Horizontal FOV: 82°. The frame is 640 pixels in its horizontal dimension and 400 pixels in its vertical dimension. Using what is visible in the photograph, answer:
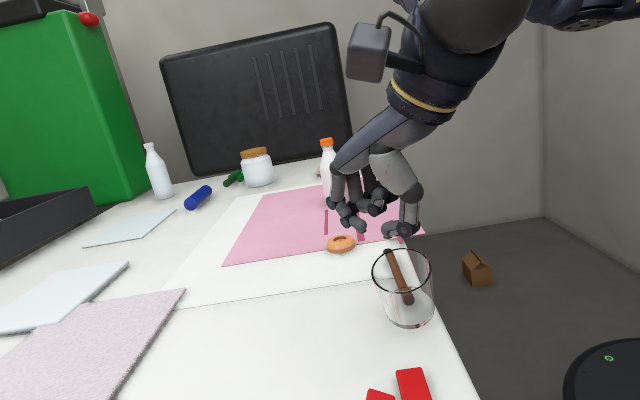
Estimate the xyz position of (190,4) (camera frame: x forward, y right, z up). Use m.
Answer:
(2.023, -0.717, 1.083)

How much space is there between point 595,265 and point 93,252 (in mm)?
2075

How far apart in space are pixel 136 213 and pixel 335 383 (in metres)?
1.131

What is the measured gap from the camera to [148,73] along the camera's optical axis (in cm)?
213.8

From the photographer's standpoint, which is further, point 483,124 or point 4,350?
point 483,124

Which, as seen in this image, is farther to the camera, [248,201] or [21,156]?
[21,156]

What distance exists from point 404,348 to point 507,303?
1.423 m

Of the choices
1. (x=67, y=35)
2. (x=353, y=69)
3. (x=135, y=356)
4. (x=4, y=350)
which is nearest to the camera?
(x=353, y=69)

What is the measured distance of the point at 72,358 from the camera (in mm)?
505

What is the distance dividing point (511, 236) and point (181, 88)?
196.4 centimetres

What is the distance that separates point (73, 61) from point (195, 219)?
2.694 ft

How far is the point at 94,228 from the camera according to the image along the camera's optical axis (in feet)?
3.947

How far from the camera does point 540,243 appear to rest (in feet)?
6.669

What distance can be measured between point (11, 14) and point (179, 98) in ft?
1.967

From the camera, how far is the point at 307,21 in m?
2.035

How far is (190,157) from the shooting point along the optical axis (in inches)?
65.89

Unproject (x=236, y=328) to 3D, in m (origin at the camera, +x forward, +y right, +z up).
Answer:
(0.516, -0.118, -0.182)

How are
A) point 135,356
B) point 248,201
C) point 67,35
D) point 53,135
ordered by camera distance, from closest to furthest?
point 135,356, point 248,201, point 67,35, point 53,135

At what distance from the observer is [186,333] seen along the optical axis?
1.733ft

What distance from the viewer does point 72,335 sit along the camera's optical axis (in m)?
0.564

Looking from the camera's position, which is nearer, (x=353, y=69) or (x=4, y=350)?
(x=353, y=69)

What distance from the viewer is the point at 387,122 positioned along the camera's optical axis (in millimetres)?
303

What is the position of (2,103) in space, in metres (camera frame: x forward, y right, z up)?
(1.390, -1.208, 0.367)
